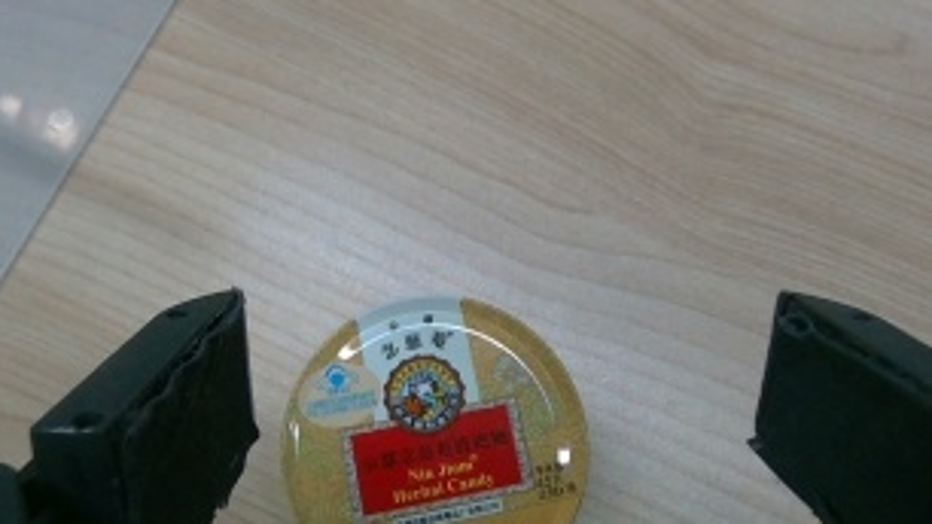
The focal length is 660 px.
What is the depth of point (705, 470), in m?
0.171
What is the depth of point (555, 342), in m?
0.179
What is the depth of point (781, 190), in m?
0.190
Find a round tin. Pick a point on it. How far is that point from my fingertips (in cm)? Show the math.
Where the fingertips would meet: pixel (499, 321), depth ~ 11.2 cm
Round tin: pixel (437, 455), depth ~ 14.5 cm
Forward = object depth - fingertip depth = 14.5 - 11.2 = 3.3 cm
Right of the fingertips ~ -1.1 cm
Down from the fingertips ~ 3.1 cm
Total distance = sqrt(forward**2 + right**2 + down**2) = sqrt(3.3**2 + (-1.1)**2 + 3.1**2) = 4.7 cm
